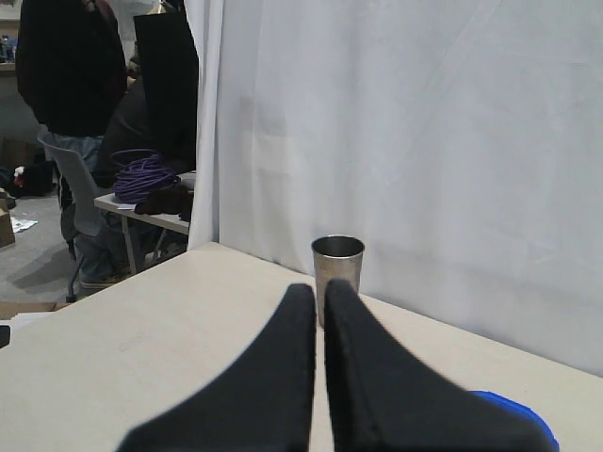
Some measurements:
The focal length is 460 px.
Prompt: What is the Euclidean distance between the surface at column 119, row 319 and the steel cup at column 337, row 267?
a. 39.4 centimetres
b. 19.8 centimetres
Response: a. 39.4 centimetres

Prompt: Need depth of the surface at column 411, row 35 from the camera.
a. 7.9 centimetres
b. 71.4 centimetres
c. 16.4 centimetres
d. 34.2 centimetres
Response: b. 71.4 centimetres

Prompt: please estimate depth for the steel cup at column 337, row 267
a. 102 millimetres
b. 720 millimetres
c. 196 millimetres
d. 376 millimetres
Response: b. 720 millimetres

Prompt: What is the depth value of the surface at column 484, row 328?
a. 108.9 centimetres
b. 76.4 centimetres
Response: b. 76.4 centimetres

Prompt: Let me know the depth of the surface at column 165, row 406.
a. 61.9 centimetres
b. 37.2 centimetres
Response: a. 61.9 centimetres

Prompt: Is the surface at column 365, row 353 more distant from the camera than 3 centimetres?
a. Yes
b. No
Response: a. Yes

